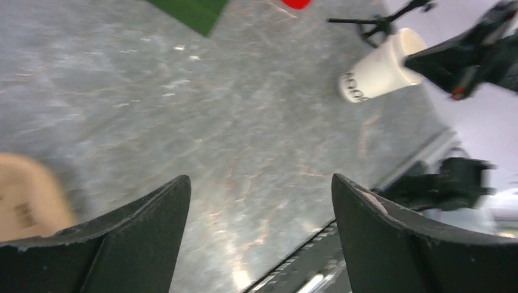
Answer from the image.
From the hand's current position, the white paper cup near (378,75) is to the right.
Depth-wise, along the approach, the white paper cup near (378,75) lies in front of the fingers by 281 millimetres.
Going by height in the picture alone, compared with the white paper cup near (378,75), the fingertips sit lower.
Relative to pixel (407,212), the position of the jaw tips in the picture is higher.
